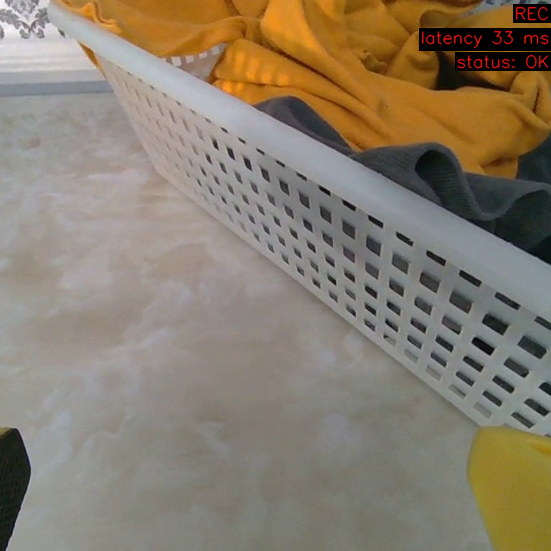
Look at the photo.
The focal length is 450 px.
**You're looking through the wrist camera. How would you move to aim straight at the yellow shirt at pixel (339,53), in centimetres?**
right 4 and up 8

